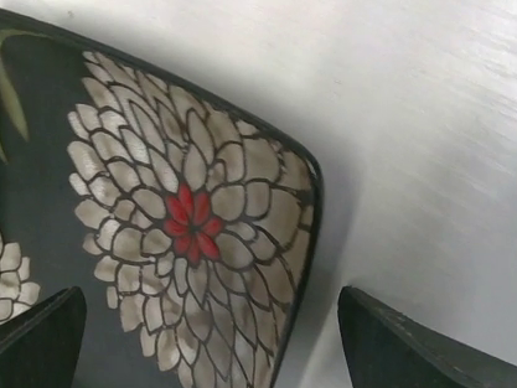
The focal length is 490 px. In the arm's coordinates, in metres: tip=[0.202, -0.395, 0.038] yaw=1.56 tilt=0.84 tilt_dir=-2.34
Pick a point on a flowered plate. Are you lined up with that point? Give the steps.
Flowered plate: at (107, 177)
Going straight down, the gripper lands at: (238, 281)
Offset right in the image: about -0.067 m
Offset up in the image: about 0.025 m
Image right, in the arm's axes = (cos(yaw), sin(yaw)) = (cos(1.56), sin(1.56)) = (0.011, 1.000)
Image up, in the arm's axes = (-sin(yaw), cos(yaw)) = (-1.000, 0.011)
Move = offset right * image right + offset up * image up = -0.067 * (0.011, 1.000) + 0.025 * (-1.000, 0.011) = (-0.026, -0.067) m
Target = tip + move = (0.202, -0.395) + (-0.026, -0.067) = (0.176, -0.462) m
Length of the move = sqrt((-0.026)^2 + (-0.067)^2) = 0.072 m
Lined up (within 0.02 m)? 0.072 >= 0.02, so no
